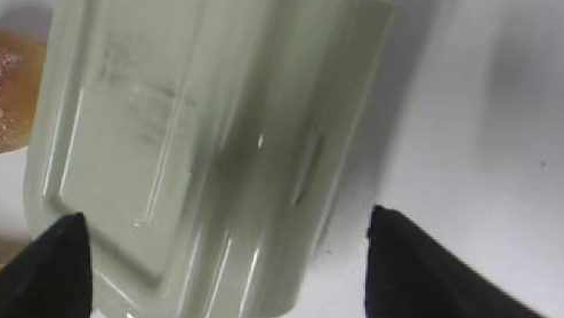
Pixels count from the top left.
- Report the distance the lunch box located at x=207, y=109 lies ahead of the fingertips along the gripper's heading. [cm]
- About 3.6 cm.
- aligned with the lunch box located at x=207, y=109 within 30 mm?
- Yes.
